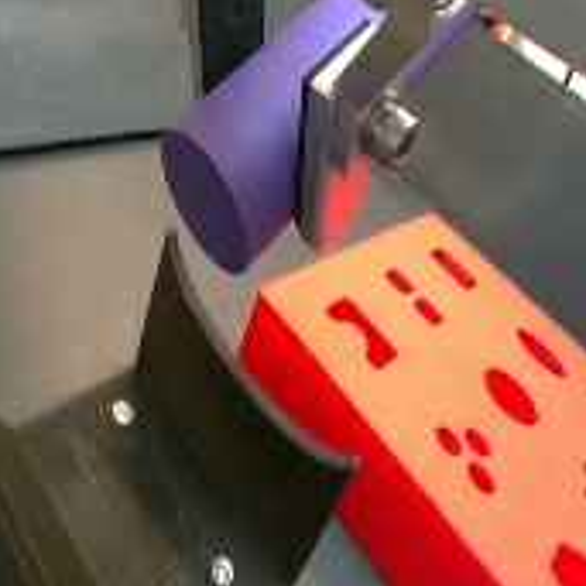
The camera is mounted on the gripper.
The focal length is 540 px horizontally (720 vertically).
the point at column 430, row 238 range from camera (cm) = 43.5
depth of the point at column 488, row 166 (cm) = 58.5
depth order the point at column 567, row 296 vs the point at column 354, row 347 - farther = point at column 567, row 296
